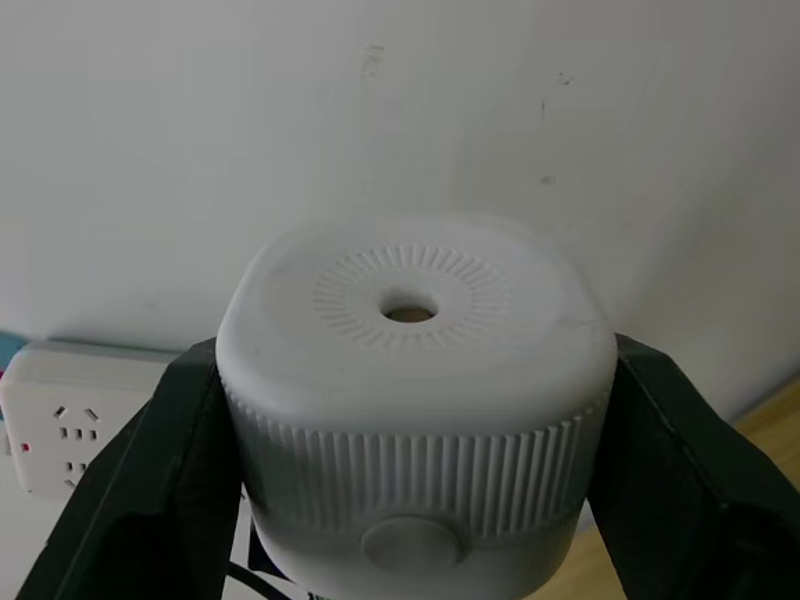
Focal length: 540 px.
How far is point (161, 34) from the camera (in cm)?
17.7
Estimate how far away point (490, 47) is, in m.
0.178
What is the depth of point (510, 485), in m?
0.068
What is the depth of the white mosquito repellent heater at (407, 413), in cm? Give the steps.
True size ≈ 4.9 cm
Endpoints: (232, 413), (604, 413)
Apparent size = 604 - 232 = 372 px
Depth = focal length · true size / apparent size = 540 · 4.9 / 372 = 7.1 cm
